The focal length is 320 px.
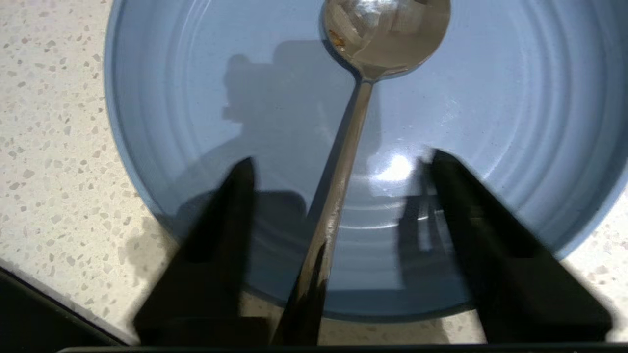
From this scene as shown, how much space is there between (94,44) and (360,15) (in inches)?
4.60

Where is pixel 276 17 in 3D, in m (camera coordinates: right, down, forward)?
(-0.016, -0.070, 0.135)

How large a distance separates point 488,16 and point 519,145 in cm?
5.4

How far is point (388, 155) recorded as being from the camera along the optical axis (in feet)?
0.424

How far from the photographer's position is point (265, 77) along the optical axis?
134mm

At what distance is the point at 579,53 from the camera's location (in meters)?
0.123

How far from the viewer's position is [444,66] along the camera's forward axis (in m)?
0.131

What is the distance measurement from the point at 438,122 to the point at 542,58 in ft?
0.158

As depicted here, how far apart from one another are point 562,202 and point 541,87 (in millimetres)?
46

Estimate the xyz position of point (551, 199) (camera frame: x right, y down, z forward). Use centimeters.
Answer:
(8.9, 0.6, 12.0)

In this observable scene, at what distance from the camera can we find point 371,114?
13.1cm

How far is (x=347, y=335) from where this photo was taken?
122 millimetres

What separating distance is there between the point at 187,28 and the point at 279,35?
3.8 cm

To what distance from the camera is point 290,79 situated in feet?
0.439

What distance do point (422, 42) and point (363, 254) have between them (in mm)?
84

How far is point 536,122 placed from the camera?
12.7cm

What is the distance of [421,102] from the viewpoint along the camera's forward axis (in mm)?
131

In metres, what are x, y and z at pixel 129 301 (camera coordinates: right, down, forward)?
(-0.074, 0.047, 0.129)
